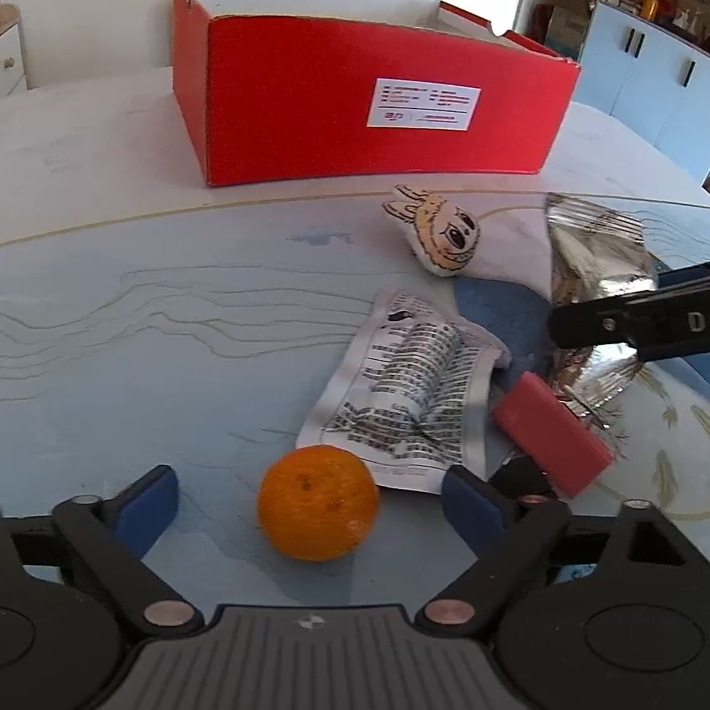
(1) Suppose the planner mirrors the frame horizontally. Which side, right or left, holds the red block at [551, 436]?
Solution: left
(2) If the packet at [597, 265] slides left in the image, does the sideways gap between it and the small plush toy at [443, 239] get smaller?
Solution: yes
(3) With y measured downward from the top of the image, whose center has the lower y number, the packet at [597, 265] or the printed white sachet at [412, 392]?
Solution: the packet
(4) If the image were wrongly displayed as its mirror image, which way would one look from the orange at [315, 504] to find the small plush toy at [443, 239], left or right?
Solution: left
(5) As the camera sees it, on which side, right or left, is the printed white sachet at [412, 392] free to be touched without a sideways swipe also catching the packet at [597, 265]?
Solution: left
